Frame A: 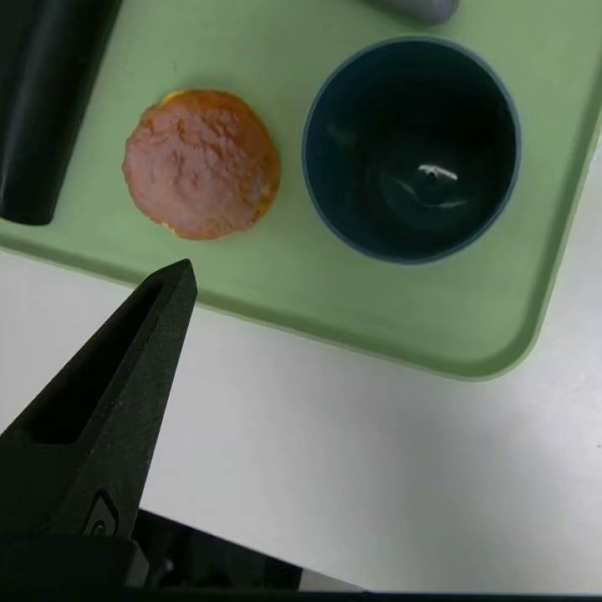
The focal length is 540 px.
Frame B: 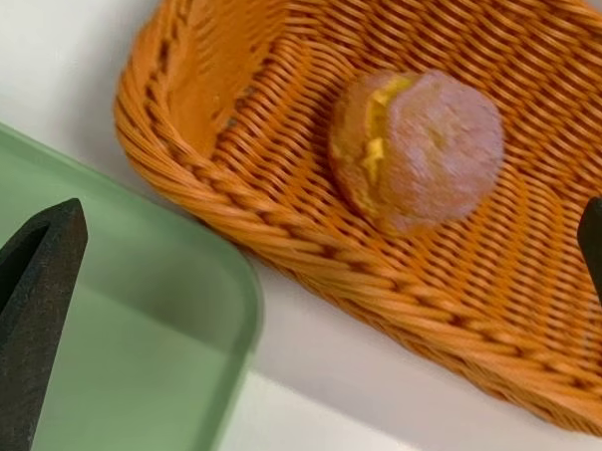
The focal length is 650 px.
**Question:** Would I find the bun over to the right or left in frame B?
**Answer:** Right

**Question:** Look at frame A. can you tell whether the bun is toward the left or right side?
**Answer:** Left

